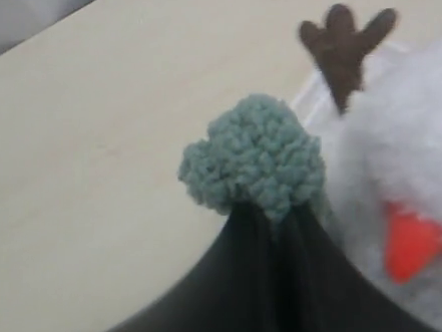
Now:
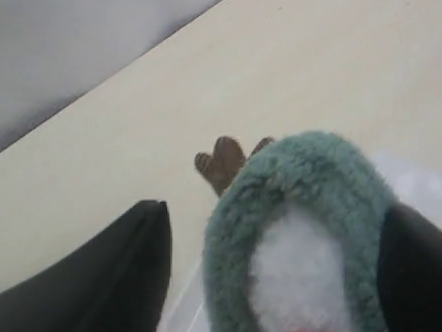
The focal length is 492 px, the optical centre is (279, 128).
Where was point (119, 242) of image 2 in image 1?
on the gripper
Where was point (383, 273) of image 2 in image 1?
on the gripper
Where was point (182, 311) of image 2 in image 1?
hidden
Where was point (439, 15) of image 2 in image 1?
out of view
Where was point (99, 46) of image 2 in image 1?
out of view
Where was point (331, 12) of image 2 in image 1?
out of view
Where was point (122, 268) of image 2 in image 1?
on the gripper
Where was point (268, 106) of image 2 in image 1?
out of view
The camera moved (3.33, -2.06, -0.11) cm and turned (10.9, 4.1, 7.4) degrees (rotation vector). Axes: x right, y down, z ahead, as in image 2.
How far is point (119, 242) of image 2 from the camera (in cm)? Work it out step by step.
Match in image 1: it moves with the camera, so can't triangulate
Depth by eye ~ 9.0 cm
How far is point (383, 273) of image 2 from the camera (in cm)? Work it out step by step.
Match in image 1: it moves with the camera, so can't triangulate
Depth by eye ~ 11.2 cm
